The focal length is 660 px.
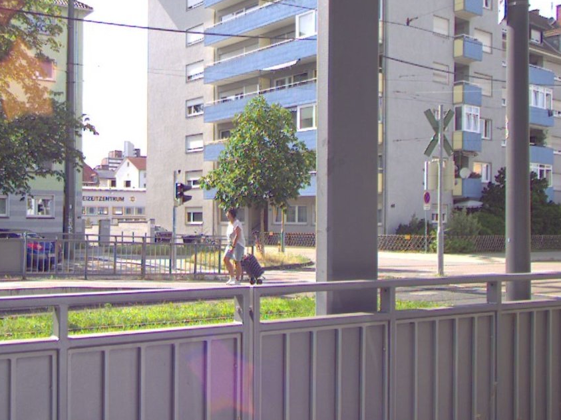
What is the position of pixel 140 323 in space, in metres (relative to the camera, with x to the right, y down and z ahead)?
(-1.90, 1.49, 8.72)

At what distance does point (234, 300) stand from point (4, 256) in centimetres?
512

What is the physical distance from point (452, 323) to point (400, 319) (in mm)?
721

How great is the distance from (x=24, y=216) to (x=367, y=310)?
105 feet

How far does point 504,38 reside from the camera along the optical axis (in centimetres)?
371

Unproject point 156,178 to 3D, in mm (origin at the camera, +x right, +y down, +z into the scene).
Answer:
(-10408, -2546, 53881)

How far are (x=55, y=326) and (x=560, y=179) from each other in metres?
54.1

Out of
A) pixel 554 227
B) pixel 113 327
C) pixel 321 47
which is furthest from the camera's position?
pixel 554 227

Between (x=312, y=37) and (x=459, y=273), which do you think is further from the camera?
(x=459, y=273)

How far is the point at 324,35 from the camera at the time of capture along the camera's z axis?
2904mm

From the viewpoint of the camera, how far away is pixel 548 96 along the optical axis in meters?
55.5

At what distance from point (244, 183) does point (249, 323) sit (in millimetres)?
16438

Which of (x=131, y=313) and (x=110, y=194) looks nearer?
(x=131, y=313)

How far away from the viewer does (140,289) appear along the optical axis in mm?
12060

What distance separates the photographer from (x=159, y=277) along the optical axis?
13.7m

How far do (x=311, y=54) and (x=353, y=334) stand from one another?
618 centimetres

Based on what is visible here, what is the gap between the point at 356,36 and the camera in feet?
9.83

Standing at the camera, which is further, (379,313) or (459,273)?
(379,313)

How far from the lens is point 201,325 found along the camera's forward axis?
8919mm

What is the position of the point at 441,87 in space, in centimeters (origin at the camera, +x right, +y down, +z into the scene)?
(941, -715, 4258)

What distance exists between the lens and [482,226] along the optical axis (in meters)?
37.8

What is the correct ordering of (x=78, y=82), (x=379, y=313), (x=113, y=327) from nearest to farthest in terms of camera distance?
(x=113, y=327), (x=379, y=313), (x=78, y=82)

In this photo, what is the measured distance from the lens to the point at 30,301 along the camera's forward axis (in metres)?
10.7
